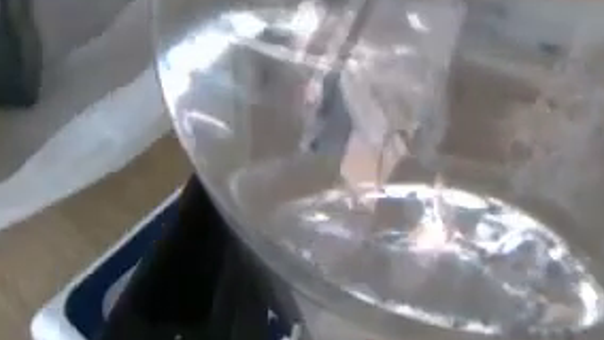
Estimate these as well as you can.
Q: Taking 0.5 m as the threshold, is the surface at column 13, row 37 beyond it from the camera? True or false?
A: false
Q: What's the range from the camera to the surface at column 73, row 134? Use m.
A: roughly 0.365 m
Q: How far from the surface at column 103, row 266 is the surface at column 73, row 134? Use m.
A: roughly 0.074 m
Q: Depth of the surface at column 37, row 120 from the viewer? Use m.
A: roughly 0.425 m
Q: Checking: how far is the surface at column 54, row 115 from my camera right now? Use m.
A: roughly 0.425 m
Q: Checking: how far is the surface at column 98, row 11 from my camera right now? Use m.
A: roughly 0.457 m
